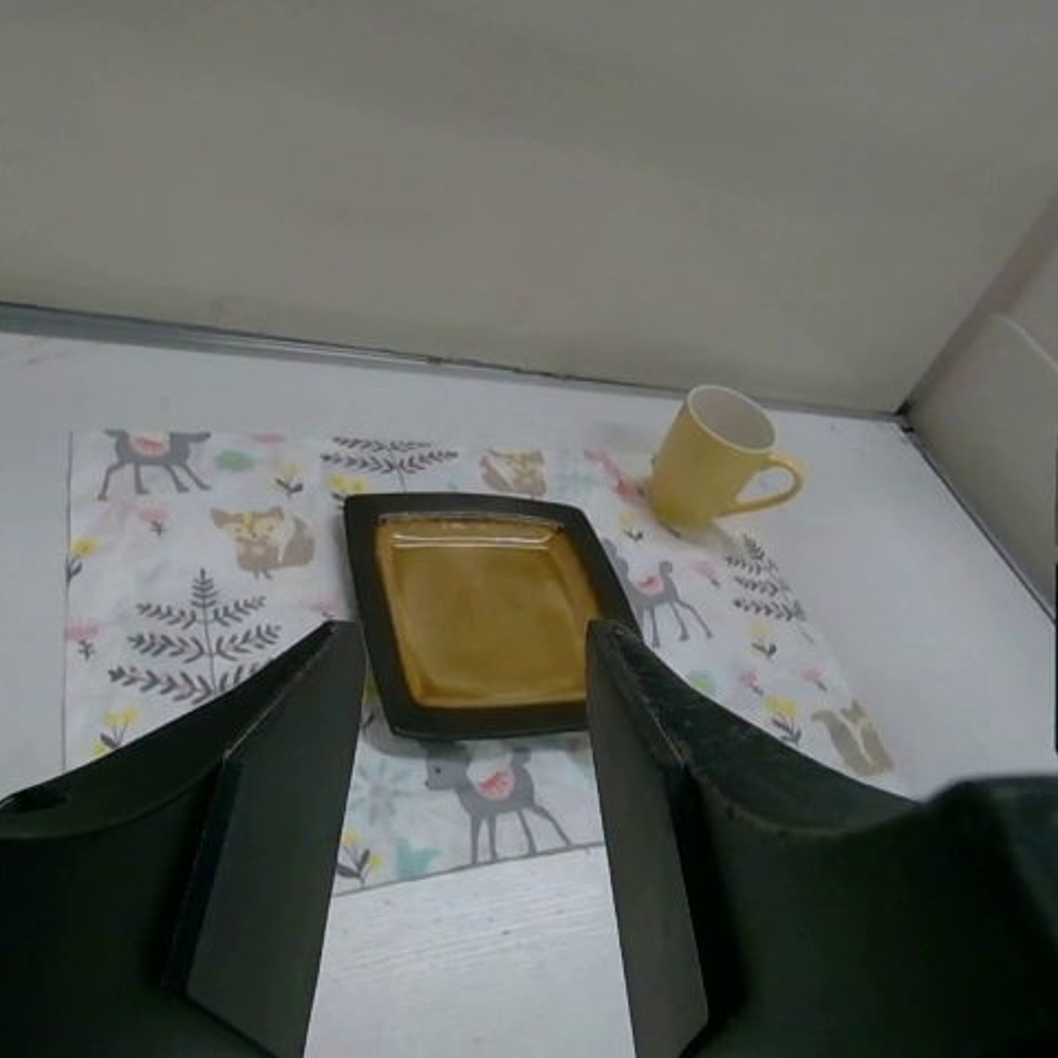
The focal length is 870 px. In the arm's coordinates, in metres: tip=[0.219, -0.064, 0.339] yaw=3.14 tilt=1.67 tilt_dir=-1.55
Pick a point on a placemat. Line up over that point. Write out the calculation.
Placemat: at (203, 560)
Spot straight below the gripper: below the image
Offset right in the image ~ -0.087 m
Offset up in the image ~ 0.289 m
Image right, in the arm's axes = (cos(yaw), sin(yaw)) = (cos(3.14), sin(3.14)) = (-1.000, 0.002)
Image up, in the arm's axes = (-sin(yaw), cos(yaw)) = (-0.002, -1.000)
Move = offset right * image right + offset up * image up = -0.087 * (-1.000, 0.002) + 0.289 * (-0.002, -1.000) = (0.086, -0.289) m
Target = tip + move = (0.219, -0.064) + (0.086, -0.289) = (0.305, -0.353) m
Length of the move = sqrt(0.086**2 + (-0.289)**2) = 0.302 m
Lined up before moving (within 0.02 m)? 0.302 >= 0.02, so no
